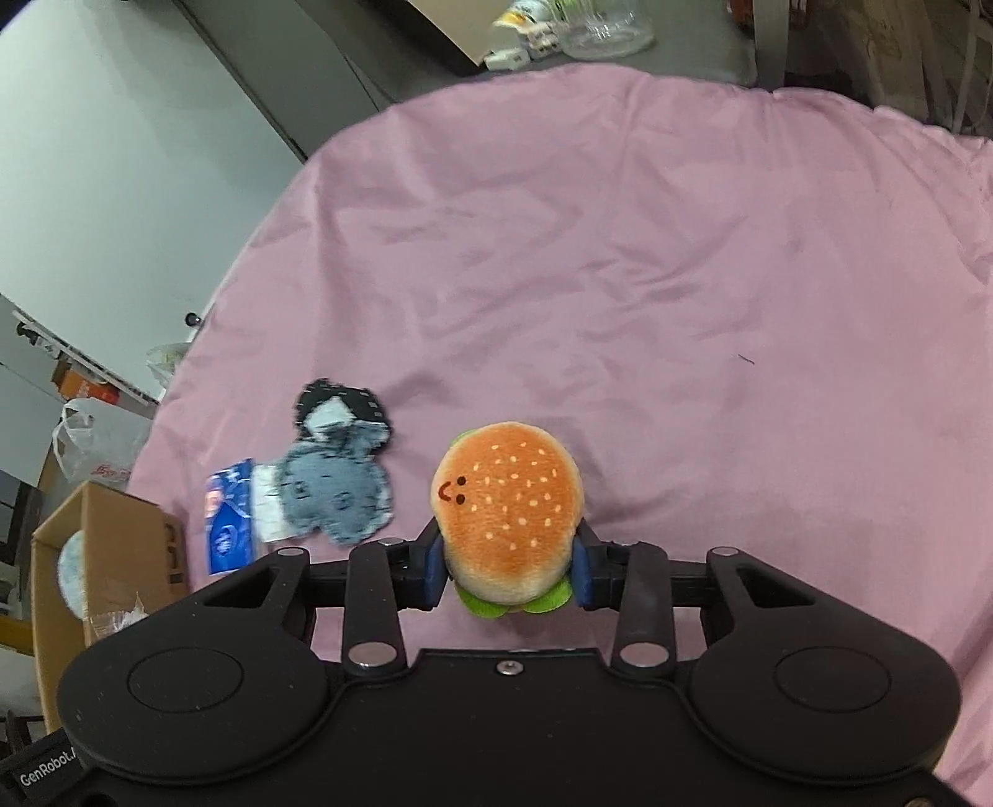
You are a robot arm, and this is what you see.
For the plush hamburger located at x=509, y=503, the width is 0.04 m.
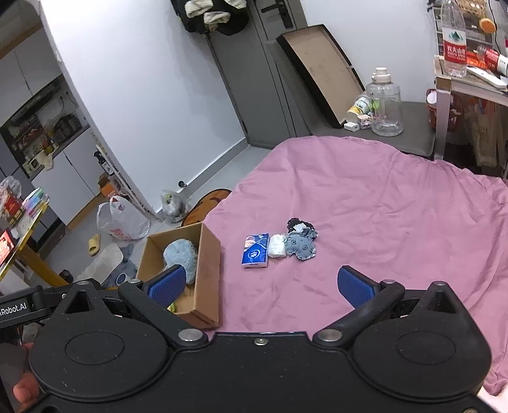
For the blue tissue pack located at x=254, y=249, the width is 0.05 m.
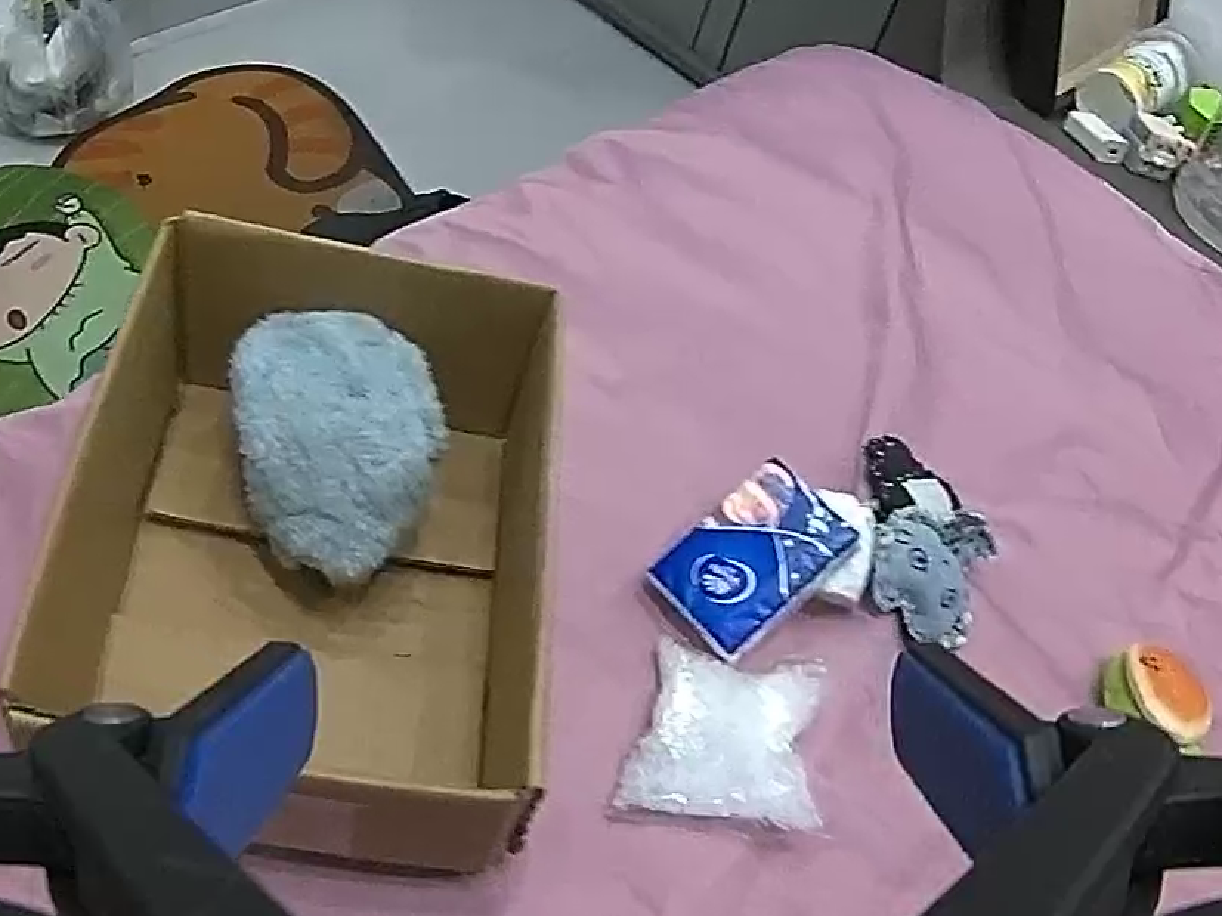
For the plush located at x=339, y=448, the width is 0.08 m.
